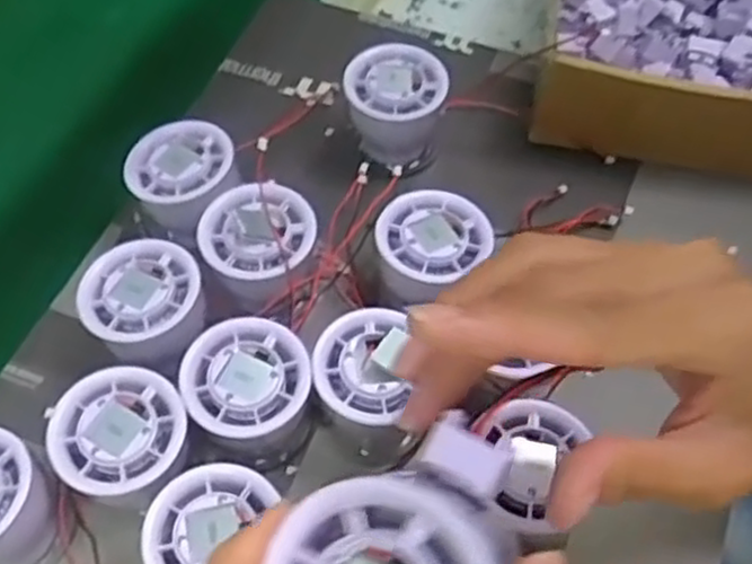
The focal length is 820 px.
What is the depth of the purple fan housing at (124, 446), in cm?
37.3
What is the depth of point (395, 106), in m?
0.462
